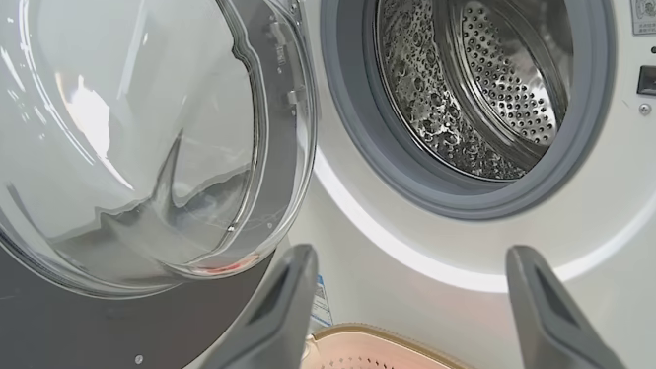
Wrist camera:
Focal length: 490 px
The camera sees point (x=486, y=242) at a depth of 48.4 centimetres.
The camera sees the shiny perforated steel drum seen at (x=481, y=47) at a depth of 80.1 centimetres.
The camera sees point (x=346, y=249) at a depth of 64.0 centimetres.
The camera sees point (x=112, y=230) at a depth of 34.0 centimetres.
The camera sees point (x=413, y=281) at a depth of 56.2 centimetres.
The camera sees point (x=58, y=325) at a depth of 32.2 centimetres.
